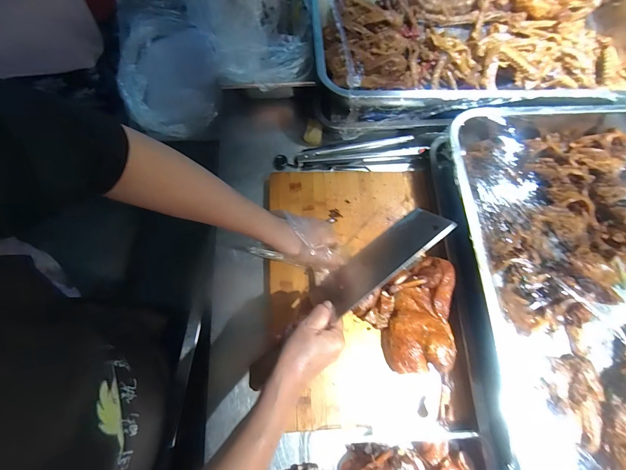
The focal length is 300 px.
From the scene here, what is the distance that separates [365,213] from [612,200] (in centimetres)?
36.3

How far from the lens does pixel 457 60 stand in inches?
20.53

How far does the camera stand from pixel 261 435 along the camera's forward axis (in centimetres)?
27.1

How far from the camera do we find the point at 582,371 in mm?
395

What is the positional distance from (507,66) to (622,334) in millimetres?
480

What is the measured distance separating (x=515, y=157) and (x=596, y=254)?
0.173 metres

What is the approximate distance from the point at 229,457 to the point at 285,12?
768 mm

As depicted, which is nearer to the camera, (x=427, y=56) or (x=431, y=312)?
(x=431, y=312)

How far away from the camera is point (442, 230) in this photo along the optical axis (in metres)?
0.346

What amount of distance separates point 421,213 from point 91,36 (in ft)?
2.621

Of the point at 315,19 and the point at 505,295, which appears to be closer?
the point at 505,295

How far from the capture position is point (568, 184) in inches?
17.57

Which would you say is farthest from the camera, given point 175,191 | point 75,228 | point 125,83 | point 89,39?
point 75,228

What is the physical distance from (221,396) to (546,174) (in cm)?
57.5

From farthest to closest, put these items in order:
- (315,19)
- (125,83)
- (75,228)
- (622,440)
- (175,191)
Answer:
1. (75,228)
2. (125,83)
3. (315,19)
4. (622,440)
5. (175,191)

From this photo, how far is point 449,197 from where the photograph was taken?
1.829 feet

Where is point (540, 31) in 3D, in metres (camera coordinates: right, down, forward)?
(0.418, -0.375, 0.557)

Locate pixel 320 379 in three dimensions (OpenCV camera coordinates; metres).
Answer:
(0.011, 0.197, 0.413)

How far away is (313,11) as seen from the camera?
51.7 cm

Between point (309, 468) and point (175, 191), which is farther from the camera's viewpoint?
point (309, 468)

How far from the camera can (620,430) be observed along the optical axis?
353mm

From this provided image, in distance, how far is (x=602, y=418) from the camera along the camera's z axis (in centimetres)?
36.6

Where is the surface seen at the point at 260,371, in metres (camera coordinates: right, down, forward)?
(-0.063, 0.162, 0.361)
